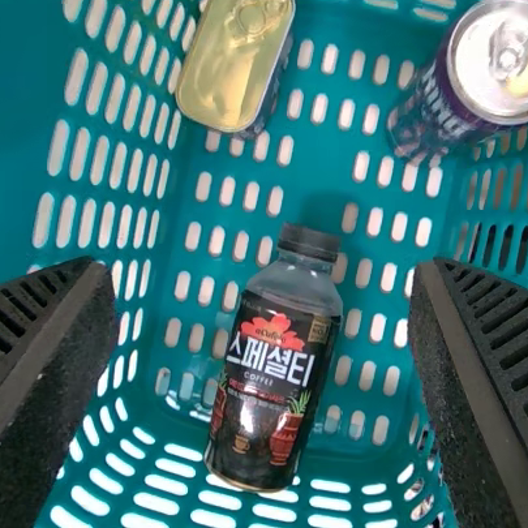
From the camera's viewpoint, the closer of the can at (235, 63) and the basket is the basket.
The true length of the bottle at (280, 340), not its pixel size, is 16 centimetres.
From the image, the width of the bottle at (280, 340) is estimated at 6 centimetres.
